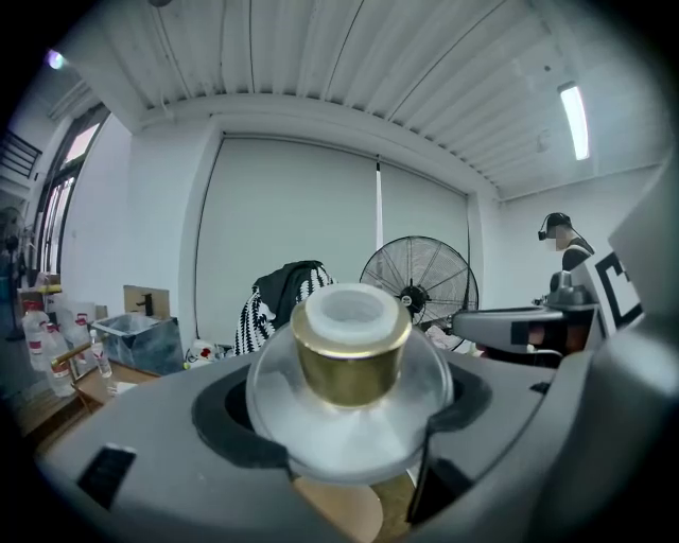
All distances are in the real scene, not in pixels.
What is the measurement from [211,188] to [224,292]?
92.7 centimetres

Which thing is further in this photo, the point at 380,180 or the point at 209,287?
the point at 380,180

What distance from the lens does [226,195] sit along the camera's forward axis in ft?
3.710

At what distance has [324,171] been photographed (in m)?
1.393

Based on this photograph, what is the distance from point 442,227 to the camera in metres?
1.875

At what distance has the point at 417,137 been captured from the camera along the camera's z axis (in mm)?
1452

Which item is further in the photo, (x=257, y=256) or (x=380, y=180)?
(x=380, y=180)

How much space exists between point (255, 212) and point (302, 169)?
604mm

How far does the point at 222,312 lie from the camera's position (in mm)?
1120

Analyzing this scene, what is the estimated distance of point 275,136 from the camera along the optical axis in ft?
4.019

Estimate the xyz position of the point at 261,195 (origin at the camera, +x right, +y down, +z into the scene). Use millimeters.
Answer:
(-695, -657, 1224)

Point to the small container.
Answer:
[349,377]

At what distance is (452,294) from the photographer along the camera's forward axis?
81.7 centimetres

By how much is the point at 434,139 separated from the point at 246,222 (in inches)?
89.43

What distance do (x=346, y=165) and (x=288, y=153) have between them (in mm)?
592

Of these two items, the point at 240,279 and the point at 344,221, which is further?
the point at 344,221

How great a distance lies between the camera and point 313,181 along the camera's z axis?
4.466 feet

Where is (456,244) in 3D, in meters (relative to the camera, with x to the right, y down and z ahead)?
(1.636, -0.383, 1.975)
